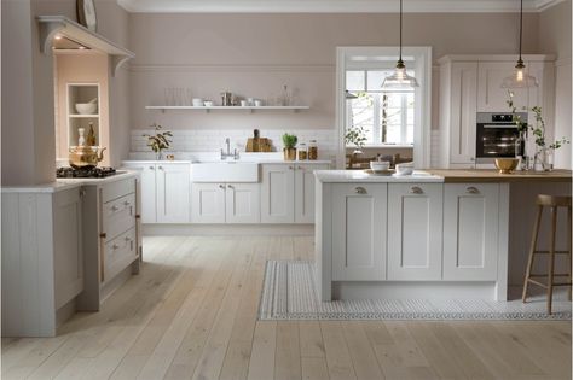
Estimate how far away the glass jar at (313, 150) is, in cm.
814.1
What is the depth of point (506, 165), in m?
5.03
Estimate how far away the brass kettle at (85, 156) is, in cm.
507.4
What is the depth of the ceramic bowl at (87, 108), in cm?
684.4
